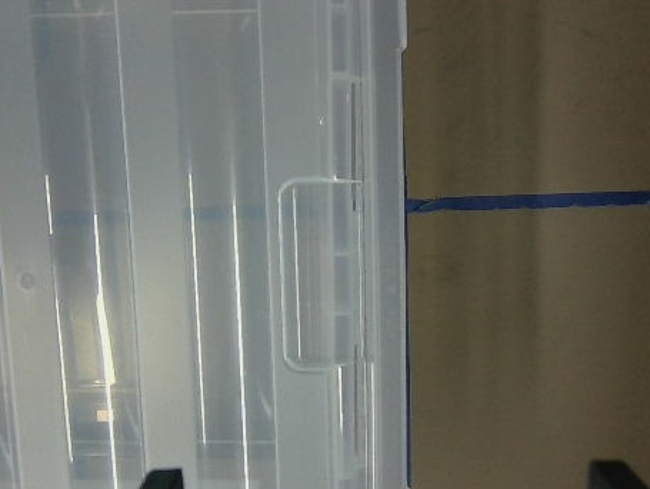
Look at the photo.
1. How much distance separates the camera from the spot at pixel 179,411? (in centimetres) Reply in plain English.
Somewhere near 43.6 centimetres.
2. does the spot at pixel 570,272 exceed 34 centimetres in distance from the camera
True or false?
true
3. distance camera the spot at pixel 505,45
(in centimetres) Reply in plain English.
Its depth is about 44.7 centimetres.
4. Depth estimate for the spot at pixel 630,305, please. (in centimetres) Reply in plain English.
Its depth is about 47.0 centimetres.
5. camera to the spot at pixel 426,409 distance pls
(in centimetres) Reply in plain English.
It's roughly 48.6 centimetres from the lens.
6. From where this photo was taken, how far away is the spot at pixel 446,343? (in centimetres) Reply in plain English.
Roughly 47.9 centimetres from the viewpoint.
